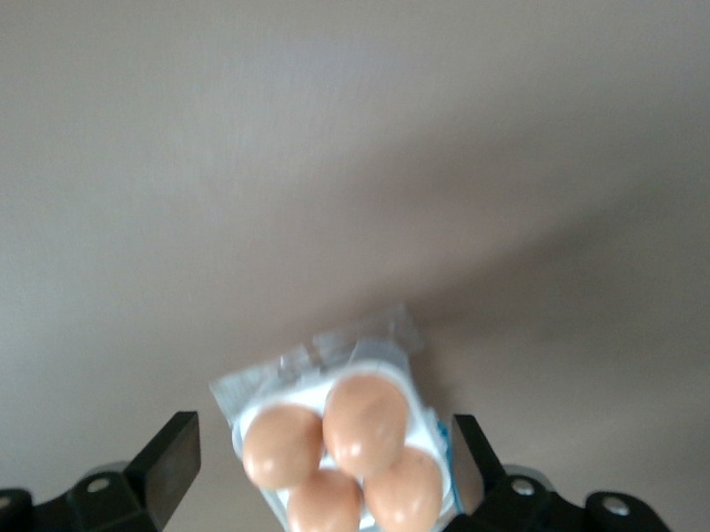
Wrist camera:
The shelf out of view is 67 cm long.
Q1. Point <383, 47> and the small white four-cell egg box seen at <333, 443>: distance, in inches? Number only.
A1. 7.5

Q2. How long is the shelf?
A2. The shelf is 67 cm long.

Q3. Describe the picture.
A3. A plastic-wrapped white tray of brown eggs sits between two black gripper fingers, against a plain greyish surface with a soft shadow.

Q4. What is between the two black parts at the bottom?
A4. A wrapped pack of eggs

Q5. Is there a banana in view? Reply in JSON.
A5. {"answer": "no"}

